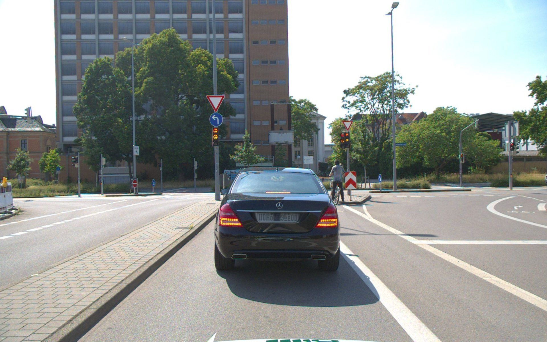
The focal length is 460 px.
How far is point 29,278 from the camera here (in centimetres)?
640

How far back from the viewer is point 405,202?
816 inches

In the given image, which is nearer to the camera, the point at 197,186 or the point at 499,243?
the point at 499,243

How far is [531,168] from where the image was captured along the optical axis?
63615 millimetres

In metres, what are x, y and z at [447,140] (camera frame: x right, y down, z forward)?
(17.92, -2.82, 48.60)

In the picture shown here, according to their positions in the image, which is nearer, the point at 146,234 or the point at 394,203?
the point at 146,234

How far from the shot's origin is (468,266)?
24.1ft

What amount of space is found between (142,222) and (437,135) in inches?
1641

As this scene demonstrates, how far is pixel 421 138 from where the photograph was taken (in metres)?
50.4

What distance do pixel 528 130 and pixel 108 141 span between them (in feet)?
173

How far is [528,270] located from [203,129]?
55.2 m

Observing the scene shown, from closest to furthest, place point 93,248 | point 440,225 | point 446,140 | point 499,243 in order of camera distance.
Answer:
1. point 93,248
2. point 499,243
3. point 440,225
4. point 446,140

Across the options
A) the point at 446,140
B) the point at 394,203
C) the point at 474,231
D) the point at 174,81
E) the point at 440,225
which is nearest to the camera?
the point at 474,231

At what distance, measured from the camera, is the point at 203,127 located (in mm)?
60287

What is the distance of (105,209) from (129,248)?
39.9ft

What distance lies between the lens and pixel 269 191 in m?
6.35

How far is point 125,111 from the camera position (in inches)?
2257

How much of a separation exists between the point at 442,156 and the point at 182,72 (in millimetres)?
36554

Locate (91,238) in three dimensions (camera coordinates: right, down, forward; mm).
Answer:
(-4162, 1497, 10235)

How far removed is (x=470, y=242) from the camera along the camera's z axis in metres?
9.85

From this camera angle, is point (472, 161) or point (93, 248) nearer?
point (93, 248)

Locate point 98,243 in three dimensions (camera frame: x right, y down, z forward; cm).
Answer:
(-371, 149, 952)

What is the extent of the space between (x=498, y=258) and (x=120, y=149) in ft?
183
